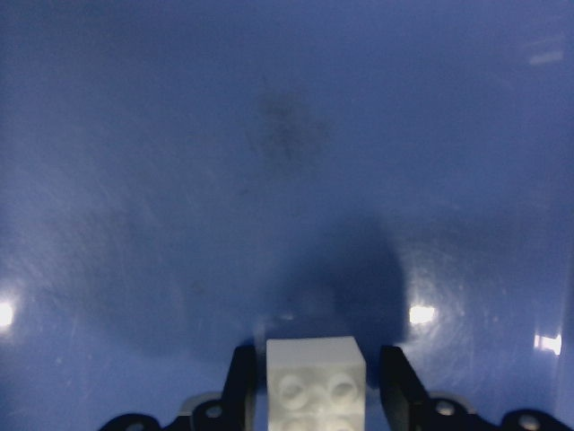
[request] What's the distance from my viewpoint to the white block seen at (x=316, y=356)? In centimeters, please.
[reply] Approximately 14 cm.
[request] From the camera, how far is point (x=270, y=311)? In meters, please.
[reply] Approximately 0.15 m.
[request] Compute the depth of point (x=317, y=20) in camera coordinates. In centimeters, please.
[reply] Approximately 14 cm.
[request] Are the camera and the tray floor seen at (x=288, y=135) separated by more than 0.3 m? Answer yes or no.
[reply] No.
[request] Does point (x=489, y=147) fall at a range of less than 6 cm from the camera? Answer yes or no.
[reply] No.
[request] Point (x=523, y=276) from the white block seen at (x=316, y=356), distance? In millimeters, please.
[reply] Approximately 84 mm.
